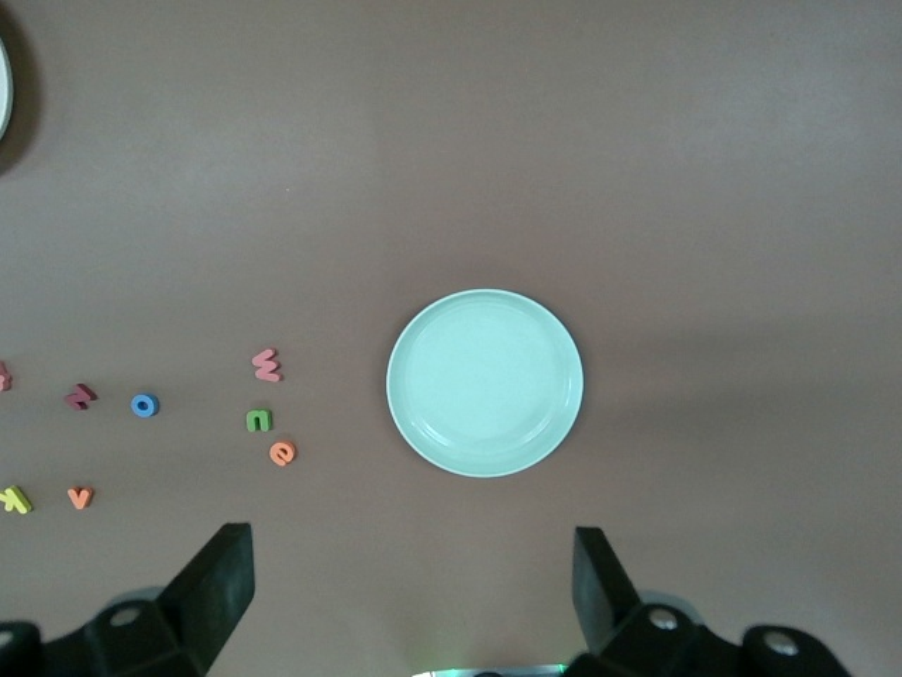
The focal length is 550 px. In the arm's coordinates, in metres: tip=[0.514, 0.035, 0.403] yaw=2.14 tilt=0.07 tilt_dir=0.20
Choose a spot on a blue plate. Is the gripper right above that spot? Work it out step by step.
Blue plate: at (484, 387)
Going straight down, the gripper lands at: (450, 326)
Error right in the image: about 0.035 m
Error up in the image: about -0.065 m
Image right, in the arm's axes = (cos(yaw), sin(yaw)) = (cos(2.14), sin(2.14)) = (-0.539, 0.842)
Image up, in the arm's axes = (-sin(yaw), cos(yaw)) = (-0.842, -0.539)
Move = error right * image right + error up * image up = 0.035 * (-0.539, 0.842) + (-0.065) * (-0.842, -0.539) = (0.036, 0.065) m
Goal = tip + move = (0.514, 0.035) + (0.036, 0.065) = (0.550, 0.100) m
Distance to move = sqrt(0.036^2 + 0.065^2) = 0.074 m
Lined up (within 0.02 m)? 0.074 >= 0.02, so no
